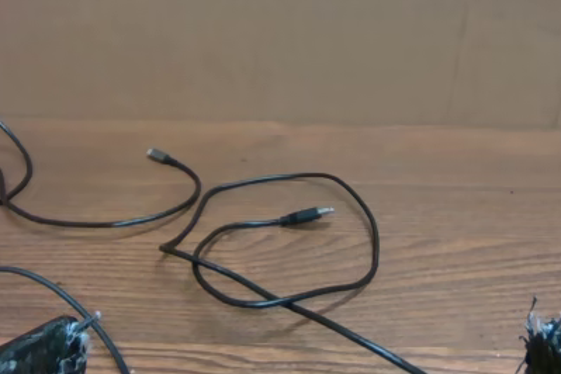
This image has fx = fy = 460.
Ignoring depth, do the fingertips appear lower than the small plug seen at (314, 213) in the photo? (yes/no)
yes
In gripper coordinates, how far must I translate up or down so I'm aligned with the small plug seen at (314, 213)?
down 136 millimeters
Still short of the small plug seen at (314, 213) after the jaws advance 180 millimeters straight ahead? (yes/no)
yes
